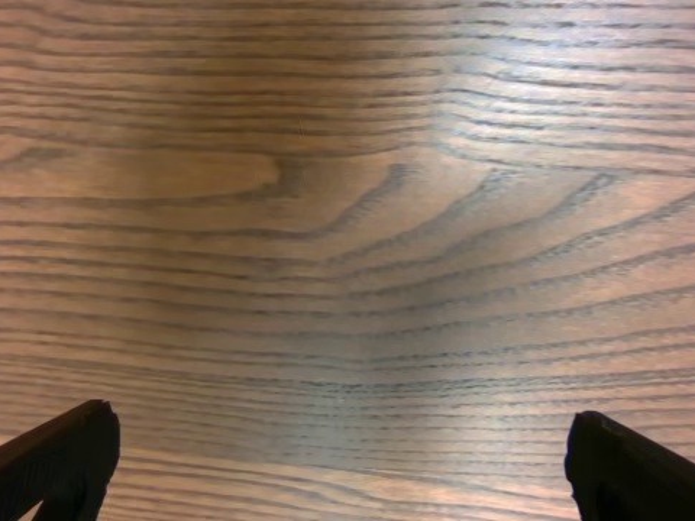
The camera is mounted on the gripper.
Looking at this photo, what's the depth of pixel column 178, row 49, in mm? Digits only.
141
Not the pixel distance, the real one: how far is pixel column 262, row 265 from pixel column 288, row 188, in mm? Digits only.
28
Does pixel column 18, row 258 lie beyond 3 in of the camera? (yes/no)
Yes
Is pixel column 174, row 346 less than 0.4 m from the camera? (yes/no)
Yes
